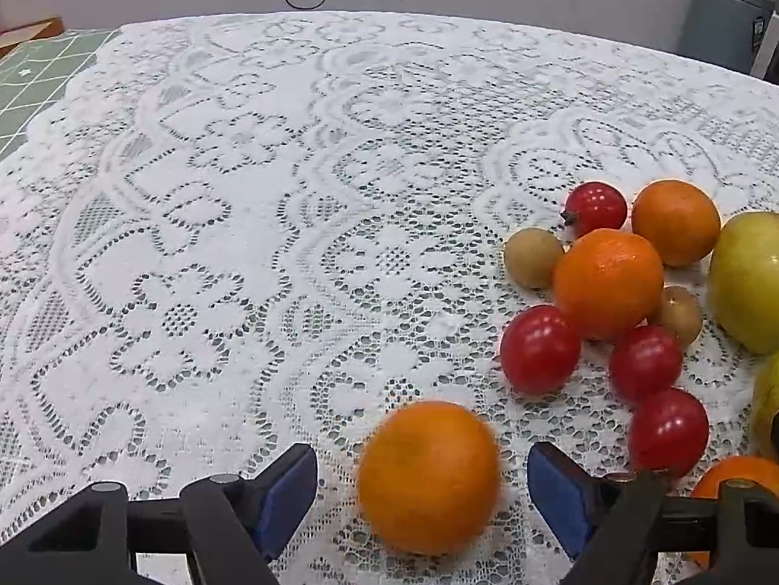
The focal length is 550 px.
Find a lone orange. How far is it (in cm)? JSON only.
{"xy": [427, 479], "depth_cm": 13.9}
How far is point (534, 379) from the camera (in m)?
0.193
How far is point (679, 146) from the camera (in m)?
0.352
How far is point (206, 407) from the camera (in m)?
0.190
